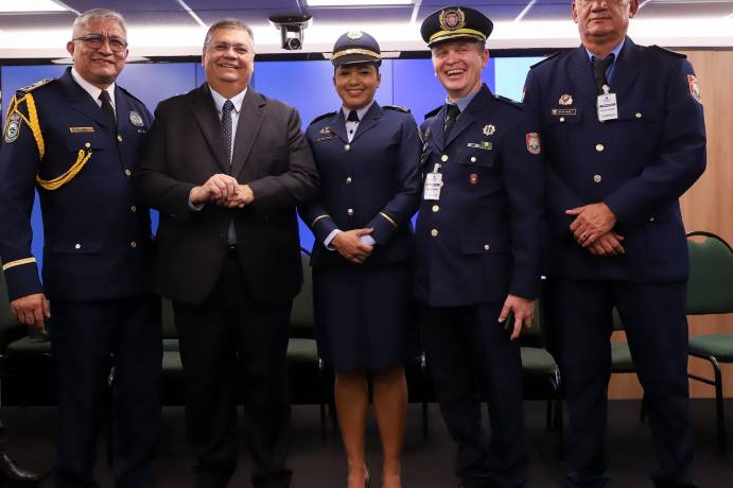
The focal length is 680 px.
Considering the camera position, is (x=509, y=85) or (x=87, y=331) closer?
(x=87, y=331)

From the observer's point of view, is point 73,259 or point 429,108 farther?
point 429,108

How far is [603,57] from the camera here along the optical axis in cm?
243

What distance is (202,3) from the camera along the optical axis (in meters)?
5.18

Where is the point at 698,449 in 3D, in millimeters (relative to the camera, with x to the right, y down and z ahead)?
(1748, 1080, 3574)

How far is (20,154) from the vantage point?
2.43m

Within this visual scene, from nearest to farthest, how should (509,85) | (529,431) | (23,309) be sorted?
(23,309) → (529,431) → (509,85)

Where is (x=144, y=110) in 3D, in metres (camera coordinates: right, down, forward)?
(-0.91, -0.55, 2.81)

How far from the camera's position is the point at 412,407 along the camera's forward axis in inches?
177

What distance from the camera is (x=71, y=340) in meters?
2.49

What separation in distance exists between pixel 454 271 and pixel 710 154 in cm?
293

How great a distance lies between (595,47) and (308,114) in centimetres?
289

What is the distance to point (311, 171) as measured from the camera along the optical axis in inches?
101

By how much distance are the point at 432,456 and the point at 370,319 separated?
1228mm

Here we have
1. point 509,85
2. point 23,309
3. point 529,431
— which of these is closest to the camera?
point 23,309

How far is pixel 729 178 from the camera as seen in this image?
455cm

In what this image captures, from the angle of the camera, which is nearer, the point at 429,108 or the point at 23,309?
the point at 23,309

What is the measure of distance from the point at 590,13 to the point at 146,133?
1.68 metres

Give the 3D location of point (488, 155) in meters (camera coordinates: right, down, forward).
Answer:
(0.45, -0.32, 2.48)

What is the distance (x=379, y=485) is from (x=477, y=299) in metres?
1.08

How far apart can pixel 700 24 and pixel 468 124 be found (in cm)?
443

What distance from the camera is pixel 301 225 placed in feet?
16.4

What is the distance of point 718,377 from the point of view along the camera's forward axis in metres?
3.43
